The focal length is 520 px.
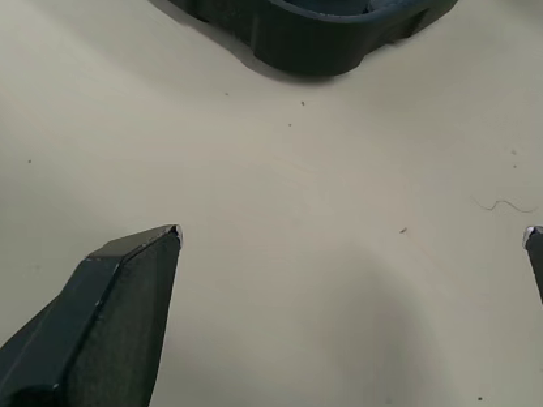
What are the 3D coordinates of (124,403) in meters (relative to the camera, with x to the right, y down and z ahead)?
(-0.021, 0.029, 0.074)

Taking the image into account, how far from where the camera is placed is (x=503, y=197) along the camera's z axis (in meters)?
0.161

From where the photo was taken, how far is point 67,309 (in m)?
0.067

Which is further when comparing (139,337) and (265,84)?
(265,84)

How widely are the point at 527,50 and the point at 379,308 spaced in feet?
0.486

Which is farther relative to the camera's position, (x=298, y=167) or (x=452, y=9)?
(x=452, y=9)

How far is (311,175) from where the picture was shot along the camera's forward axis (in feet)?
0.499

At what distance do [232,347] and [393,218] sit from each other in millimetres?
61

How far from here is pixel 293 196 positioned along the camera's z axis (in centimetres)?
14.6

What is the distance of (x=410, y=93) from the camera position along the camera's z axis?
181 mm

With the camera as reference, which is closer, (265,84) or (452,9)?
(265,84)

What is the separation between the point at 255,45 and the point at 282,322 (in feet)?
0.312

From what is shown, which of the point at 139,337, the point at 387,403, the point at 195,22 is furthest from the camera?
the point at 195,22

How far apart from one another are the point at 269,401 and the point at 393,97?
113mm

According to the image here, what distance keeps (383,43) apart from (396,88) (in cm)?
2.1

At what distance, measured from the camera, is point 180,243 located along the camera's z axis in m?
0.101

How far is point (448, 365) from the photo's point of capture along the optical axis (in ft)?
0.409

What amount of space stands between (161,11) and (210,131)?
57 mm

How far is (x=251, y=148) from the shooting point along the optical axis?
6.06 inches

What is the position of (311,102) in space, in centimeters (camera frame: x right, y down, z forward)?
(1.3, -3.3, 16.9)

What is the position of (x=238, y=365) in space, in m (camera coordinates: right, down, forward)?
(-0.007, 0.036, 0.114)

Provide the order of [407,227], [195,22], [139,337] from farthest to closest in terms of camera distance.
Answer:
[195,22]
[407,227]
[139,337]

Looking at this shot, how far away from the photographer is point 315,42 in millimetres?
163
